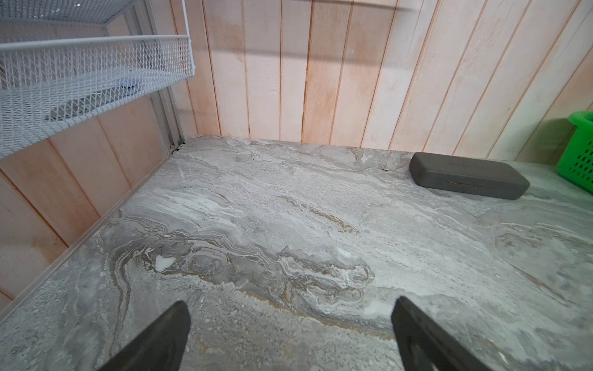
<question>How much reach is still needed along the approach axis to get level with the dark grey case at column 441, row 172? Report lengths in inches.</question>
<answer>9.7 inches.</answer>
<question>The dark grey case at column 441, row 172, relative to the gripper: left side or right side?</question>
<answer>Hmm, right.</answer>
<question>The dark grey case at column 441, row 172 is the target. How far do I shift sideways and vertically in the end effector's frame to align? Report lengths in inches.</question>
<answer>Shift 9.7 inches right and 1.4 inches down.</answer>
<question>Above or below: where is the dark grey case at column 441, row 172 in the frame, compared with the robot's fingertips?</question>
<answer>In the frame, the dark grey case at column 441, row 172 is above the robot's fingertips.</answer>
